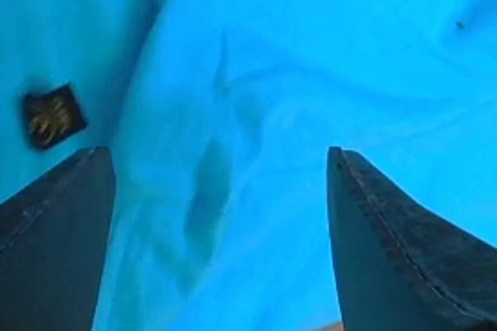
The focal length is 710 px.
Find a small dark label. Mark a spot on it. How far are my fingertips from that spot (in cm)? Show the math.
Where the fingertips would meet: pixel (219, 161), depth ≈ 14.9 cm
Small dark label: pixel (47, 118), depth ≈ 19.7 cm
Forward = object depth - fingertip depth = 19.7 - 14.9 = 4.8 cm
Right of the fingertips ≈ -5.0 cm
Down from the fingertips ≈ -0.7 cm
Total distance = √(forward² + right² + down²) = √(4.8² + (-5.0)² + (-0.7)²) = 7.0 cm
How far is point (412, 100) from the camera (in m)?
0.260
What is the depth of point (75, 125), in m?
0.202
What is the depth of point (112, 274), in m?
0.209
